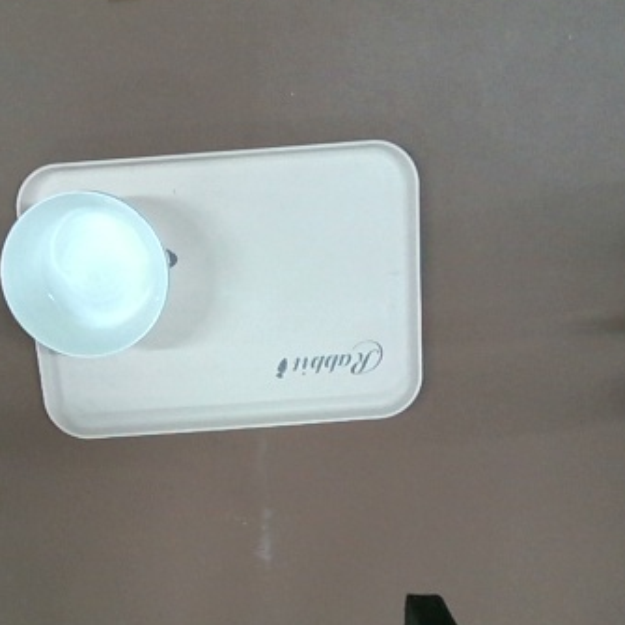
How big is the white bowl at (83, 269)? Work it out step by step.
Actual span ≈ 11.7 cm
Edges: (0, 274), (166, 274)
Apparent span = 166 − 0 = 166 px
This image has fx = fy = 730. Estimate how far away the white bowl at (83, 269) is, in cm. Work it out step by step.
Depth = focal length × actual span / apparent span = 730 × 11.7 / 166 = 51.5 cm
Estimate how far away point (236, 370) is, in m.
0.589
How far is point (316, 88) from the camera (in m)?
0.540
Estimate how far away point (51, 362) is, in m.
0.586
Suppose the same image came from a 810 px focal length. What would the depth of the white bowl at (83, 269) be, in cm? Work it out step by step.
Depth = focal length × actual span / apparent span = 810 × 11.7 / 166 = 57.1 cm
